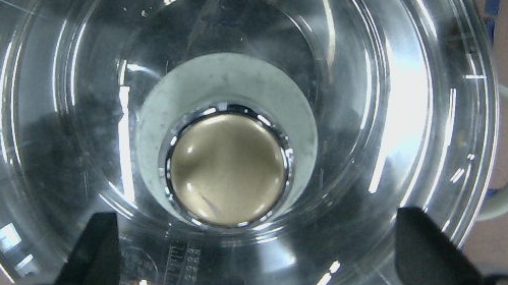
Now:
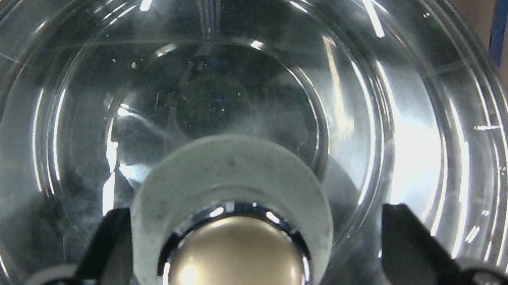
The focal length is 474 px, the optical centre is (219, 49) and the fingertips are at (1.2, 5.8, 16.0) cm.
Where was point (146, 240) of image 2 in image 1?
[151, 147]
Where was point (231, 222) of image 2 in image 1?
[223, 119]
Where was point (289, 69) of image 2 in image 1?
[290, 17]
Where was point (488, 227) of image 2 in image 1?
[470, 169]
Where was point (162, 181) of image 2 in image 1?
[164, 94]
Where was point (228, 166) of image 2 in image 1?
[222, 80]
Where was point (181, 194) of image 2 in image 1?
[180, 105]
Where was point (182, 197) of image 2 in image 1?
[181, 107]
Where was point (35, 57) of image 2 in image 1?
[50, 5]
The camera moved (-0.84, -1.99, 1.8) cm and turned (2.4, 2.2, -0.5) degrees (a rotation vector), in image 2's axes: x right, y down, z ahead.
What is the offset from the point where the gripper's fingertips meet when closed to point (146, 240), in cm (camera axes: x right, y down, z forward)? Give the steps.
In image 1: (151, 147)
Lens distortion: small
Without the rotation = (151, 147) rotated by (-2.4, -2.2, 0.5) degrees = (131, 168)
Shift in y = 168 - 240 = -72 px
Pixels from centre = 168 - 49 = 119 px
Depth = (focal length * move down - pixels from centre * move ahead) / shift = (474 * (-1.99) - 119 * 1.8) / (-72) = (-943.26 - 214.2) / (-72) = -1157.46 / (-72) = 16.1 cm
Right of the camera = (x - centre x) * depth / focal length = (146 - 219) * 16.1 / 474 = -2.5 cm
Down from the camera = (y - centre y) * depth / focal length = (240 - 49) * 16.1 / 474 = 6.5 cm
From the fingertips = (right, down, depth) - fingertips = (-2.5, 6.5, 16.1) - (1.2, 5.8, 16.0) = (-3.7, 0.7, 0.1) cm
Would the fingertips close on that exact spot? maybe
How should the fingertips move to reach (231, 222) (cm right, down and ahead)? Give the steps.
In image 1: (223, 119)
Lens distortion: small
Without the rotation = (223, 119) rotated by (-2.4, -2.2, 0.5) degrees = (204, 139)
Shift in y = 139 - 222 = -83 px
Pixels from centre = 139 - 49 = 90 px
Depth = (focal length * move down - pixels from centre * move ahead) / shift = (474 * (-1.99) - 90 * 1.8) / (-83) = (-943.26 - 162) / (-83) = -1105.26 / (-83) = 13.3 cm
Right of the camera = (x - centre x) * depth / focal length = (231 - 219) * 13.3 / 474 = 0.3 cm
Down from the camera = (y - centre y) * depth / focal length = (222 - 49) * 13.3 / 474 = 4.9 cm
From the fingertips = (right, down, depth) - fingertips = (0.3, 4.9, 13.3) - (1.2, 5.8, 16.0) = (-0.9, -0.9, -2.7) cm
Would the fingertips close on that exact spot? maybe
